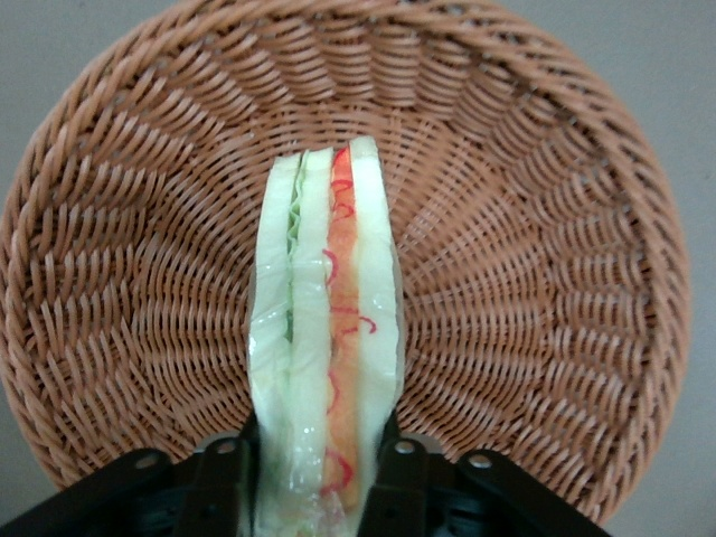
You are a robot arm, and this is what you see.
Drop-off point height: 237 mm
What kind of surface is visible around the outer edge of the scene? It is a plain grey surface.
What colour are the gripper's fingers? The gripper's fingers are black.
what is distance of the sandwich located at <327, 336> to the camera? Approximately 13.4cm
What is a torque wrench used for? A torque wrench is used to tighten a bolt or nut to a specific torque.
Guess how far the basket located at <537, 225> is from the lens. Approximately 21.5cm
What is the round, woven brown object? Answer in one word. Basket
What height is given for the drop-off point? The drop-off point height is 237 mm.
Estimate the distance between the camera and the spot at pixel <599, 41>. Approximately 20.9cm
